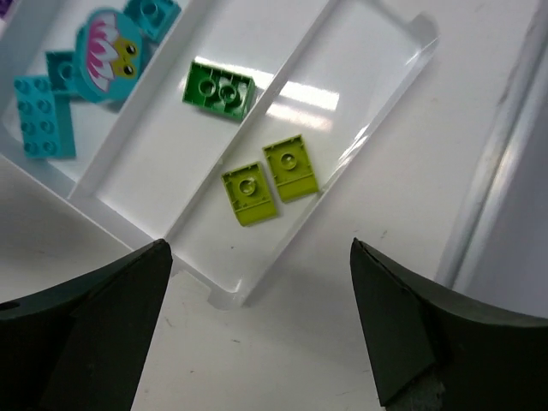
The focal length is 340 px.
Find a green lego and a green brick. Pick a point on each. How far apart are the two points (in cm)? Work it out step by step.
Green lego: at (246, 184), depth ≈ 26.8 cm
Green brick: at (221, 92), depth ≈ 25.6 cm
Difference across the image ≈ 7.2 cm
Depth difference = 26.8 - 25.6 = 1.2 cm
Distance = √(difference across the image² + depth difference²) = √(7.2² + 1.2²) = 7.3 cm
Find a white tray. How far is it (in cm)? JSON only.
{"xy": [331, 63], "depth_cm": 26.5}
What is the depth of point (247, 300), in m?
0.303
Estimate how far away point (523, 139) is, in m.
0.273
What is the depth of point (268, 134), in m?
0.277
